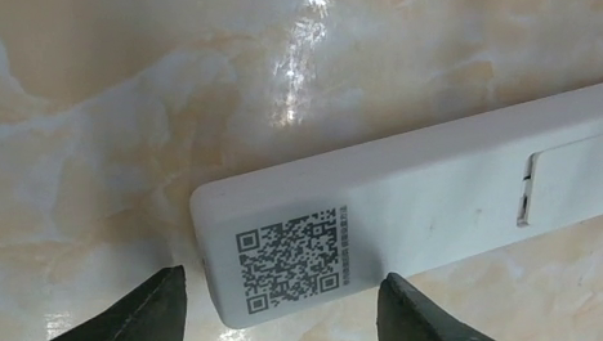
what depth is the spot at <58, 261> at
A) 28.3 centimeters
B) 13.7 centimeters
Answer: B)
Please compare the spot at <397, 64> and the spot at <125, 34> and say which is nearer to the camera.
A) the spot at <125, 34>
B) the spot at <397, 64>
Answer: A)
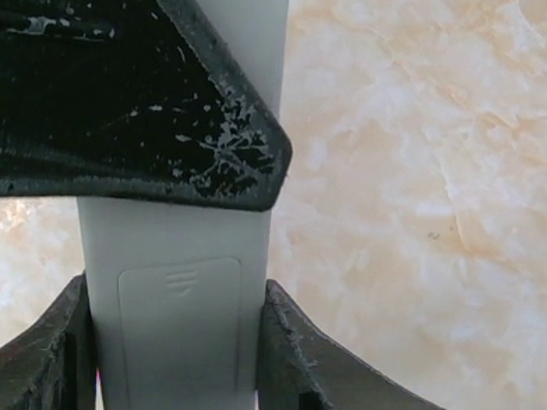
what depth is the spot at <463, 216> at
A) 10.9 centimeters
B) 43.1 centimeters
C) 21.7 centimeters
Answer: B)
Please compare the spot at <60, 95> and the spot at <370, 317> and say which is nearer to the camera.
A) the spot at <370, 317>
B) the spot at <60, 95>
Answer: B)
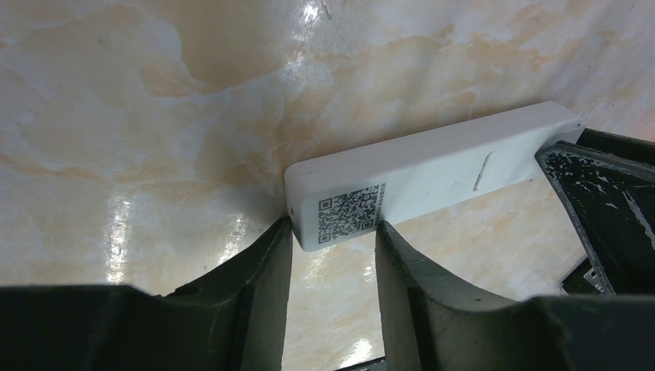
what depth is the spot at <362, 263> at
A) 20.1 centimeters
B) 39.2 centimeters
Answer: A)
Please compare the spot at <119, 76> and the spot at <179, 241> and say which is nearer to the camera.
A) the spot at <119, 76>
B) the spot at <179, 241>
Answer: A)
